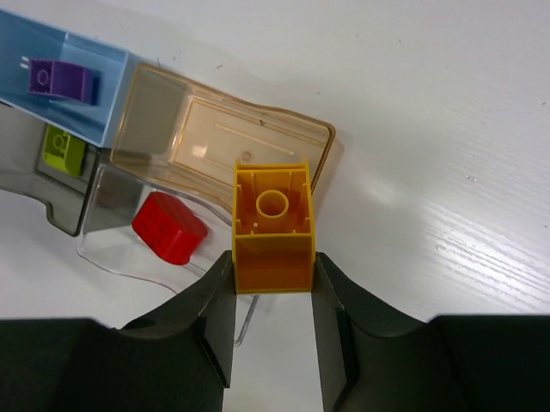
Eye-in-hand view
Q1. Because of the purple brick near 54,77, which side of the frame is the safe lane, right or left?
A1. right

Q2. Tapping the blue bin near 27,39 on its left edge sends it which way, away from the centre or toward the centre of the image?
A2. toward the centre

